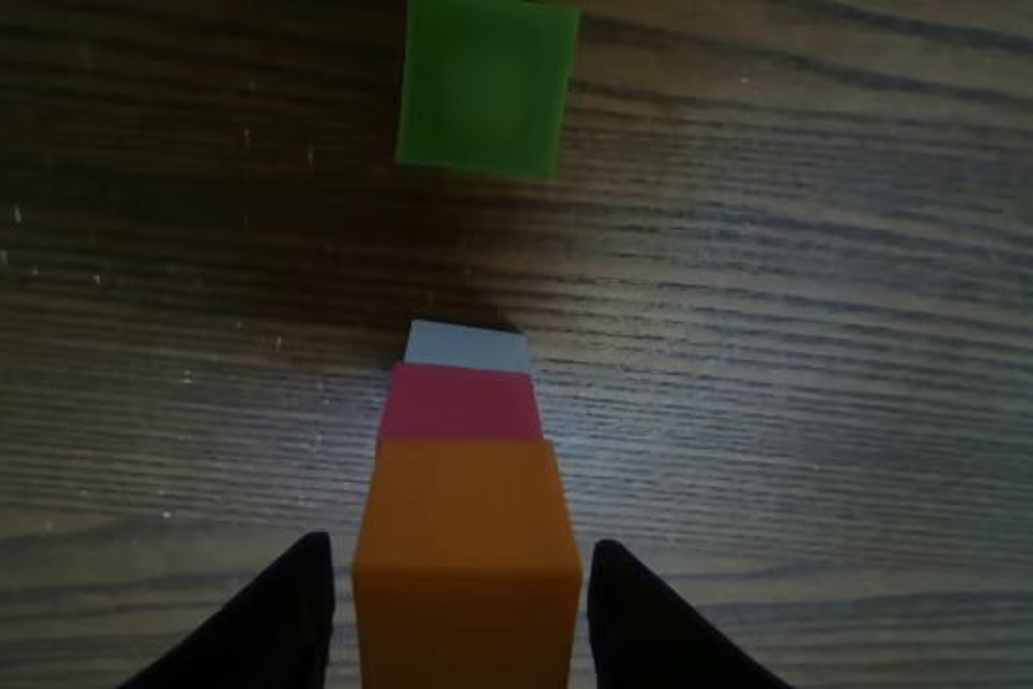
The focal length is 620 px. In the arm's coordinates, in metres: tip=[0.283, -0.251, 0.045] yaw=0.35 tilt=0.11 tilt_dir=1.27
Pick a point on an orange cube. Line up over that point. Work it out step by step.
Orange cube: pixel (467, 613)
Going straight down, the gripper lands at: (454, 407)
Gap right in the picture ≈ 0.002 m
Gap up in the picture ≈ 0.013 m (as if seen from straight overhead; perspective puts the point's pixel below the landing spot)
Picture right, in the arm's axes = (cos(yaw), sin(yaw)) = (cos(0.35), sin(0.35)) = (0.939, 0.343)
Picture up, in the arm's axes = (-sin(yaw), cos(yaw)) = (-0.343, 0.939)
Move = gap right × picture right + gap up × picture up = 0.002 × (0.939, 0.343) + 0.013 × (-0.343, 0.939) = (-0.003, 0.013) m
Target = tip + move = (0.283, -0.251) + (-0.003, 0.013) = (0.280, -0.238) m
Length of the move = √((-0.003)² + 0.013²) = 0.013 m
Lined up before moving (within 0.02 m)? 0.013 < 0.02, so yes
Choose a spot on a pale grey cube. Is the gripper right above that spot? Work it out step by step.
Pale grey cube: pixel (467, 349)
Going straight down, the gripper lands at: (454, 407)
Gap right in the picture ≈ 0.004 m
Gap up in the picture ≈ 0.019 m
Picture right, in the arm's axes = (cos(yaw), sin(yaw)) = (cos(0.35), sin(0.35)) = (0.939, 0.343)
Picture up, in the arm's axes = (-sin(yaw), cos(yaw)) = (-0.343, 0.939)
Move = gap right × picture right + gap up × picture up = 0.004 × (0.939, 0.343) + 0.019 × (-0.343, 0.939) = (-0.003, 0.019) m
Target = tip + move = (0.283, -0.251) + (-0.003, 0.019) = (0.280, -0.232) m
Length of the move = √((-0.003)² + 0.019²) = 0.019 m
Lined up (within 0.02 m)? 0.019 < 0.02, so yes
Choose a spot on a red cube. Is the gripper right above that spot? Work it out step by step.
Red cube: pixel (461, 402)
Going straight down, the gripper lands at: (454, 407)
Gap right in the picture ≈ 0.002 m
Gap up in the picture ≈ 0.022 m
Picture right, in the arm's axes = (cos(yaw), sin(yaw)) = (cos(0.35), sin(0.35)) = (0.939, 0.343)
Picture up, in the arm's axes = (-sin(yaw), cos(yaw)) = (-0.343, 0.939)
Move = gap right × picture right + gap up × picture up = 0.002 × (0.939, 0.343) + 0.022 × (-0.343, 0.939) = (-0.006, 0.021) m
Target = tip + move = (0.283, -0.251) + (-0.006, 0.021) = (0.277, -0.230) m
Length of the move = √((-0.006)² + 0.021²) = 0.022 m
Lined up (within 0.02 m)? 0.022 ≥ 0.02, so no
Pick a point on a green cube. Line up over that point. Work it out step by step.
Green cube: pixel (486, 87)
Going straight down, the gripper lands at: (454, 407)
Gap right in the picture ≈ 0.007 m
Gap up in the picture ≈ 0.071 m
Picture right, in the arm's axes = (cos(yaw), sin(yaw)) = (cos(0.35), sin(0.35)) = (0.939, 0.343)
Picture up, in the arm's axes = (-sin(yaw), cos(yaw)) = (-0.343, 0.939)
Move = gap right × picture right + gap up × picture up = 0.007 × (0.939, 0.343) + 0.071 × (-0.343, 0.939) = (-0.018, 0.069) m
Target = tip + move = (0.283, -0.251) + (-0.018, 0.069) = (0.265, -0.182) m
Length of the move = √((-0.018)² + 0.069²) = 0.071 m
Lined up before moving (within 0.02 m)? 0.071 ≥ 0.02, so no
